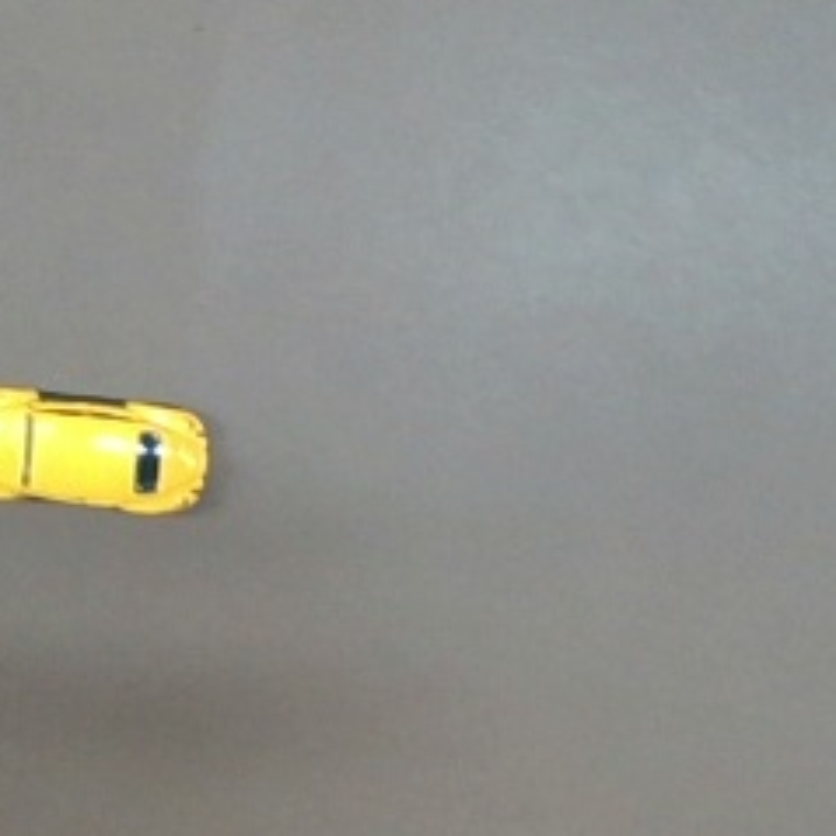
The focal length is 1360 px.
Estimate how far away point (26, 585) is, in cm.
59.9
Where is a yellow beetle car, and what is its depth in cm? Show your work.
Pixel: (29, 445)
Edges: (77, 500), (87, 395)
Span in the image = sqrt((87 - 77)^2 + (500 - 395)^2) = 105 px
Real span: about 4.4 cm
Depth = focal length * real span / span in the image = 1360 * 4.4 / 105 = 57.0 cm
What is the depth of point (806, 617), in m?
0.586
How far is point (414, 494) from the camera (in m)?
0.585
